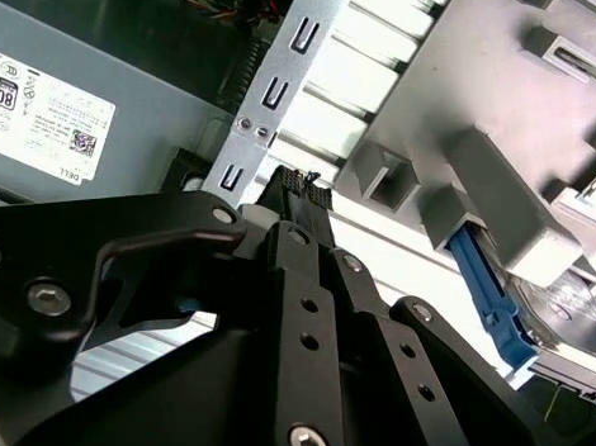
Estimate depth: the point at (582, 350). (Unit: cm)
about 27.7 cm
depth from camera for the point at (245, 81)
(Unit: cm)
about 23.8 cm
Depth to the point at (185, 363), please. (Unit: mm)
about 77 mm
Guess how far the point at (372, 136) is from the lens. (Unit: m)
about 0.365 m
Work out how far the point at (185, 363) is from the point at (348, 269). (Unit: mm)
about 57 mm
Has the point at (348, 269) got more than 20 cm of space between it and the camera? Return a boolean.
false
